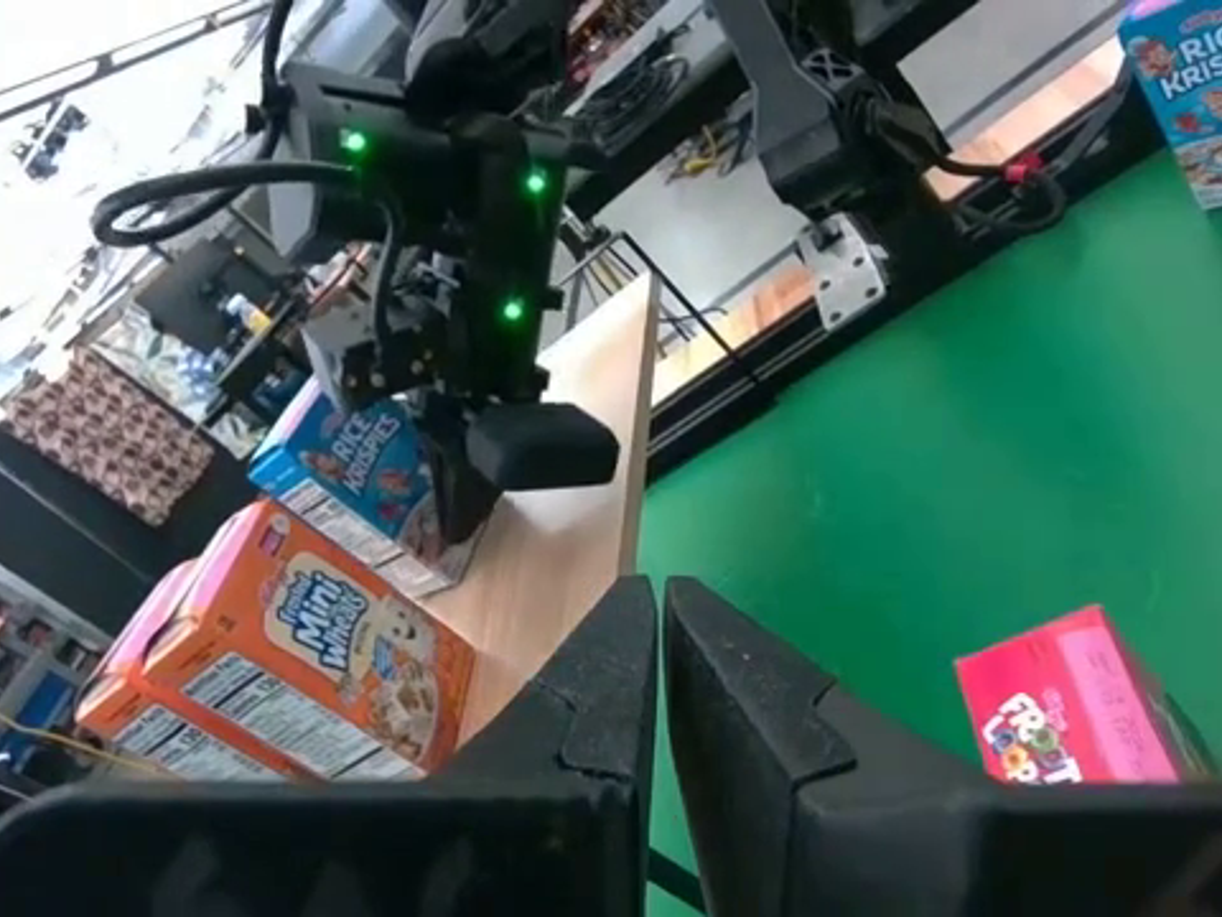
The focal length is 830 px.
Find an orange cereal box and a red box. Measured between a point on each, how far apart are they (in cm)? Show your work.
Orange cereal box: at (296, 648), depth ≈ 31.4 cm
Red box: at (1075, 724), depth ≈ 20.1 cm
Difference in the image plane ≈ 23.0 cm
Depth difference = 31.4 - 20.1 = 11.3 cm
Straight-line distance = sqrt(difference in the image plane^2 + depth difference^2) = sqrt(23.0^2 + 11.3^2) = 25.6 cm
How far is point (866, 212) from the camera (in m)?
0.57
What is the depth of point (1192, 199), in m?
0.46
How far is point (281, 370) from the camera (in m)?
4.06
